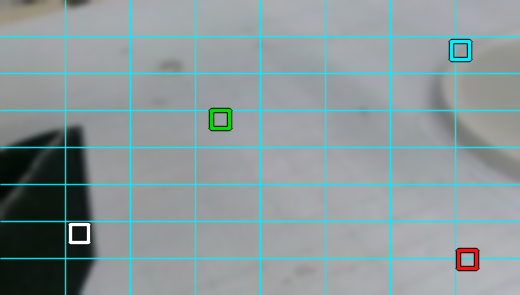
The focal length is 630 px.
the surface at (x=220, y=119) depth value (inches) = 15.7
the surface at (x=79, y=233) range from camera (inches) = 3.8
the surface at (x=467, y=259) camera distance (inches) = 11.1
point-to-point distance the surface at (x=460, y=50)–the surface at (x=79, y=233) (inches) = 15.2
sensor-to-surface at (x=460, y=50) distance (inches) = 17.1
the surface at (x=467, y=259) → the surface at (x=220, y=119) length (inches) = 7.1
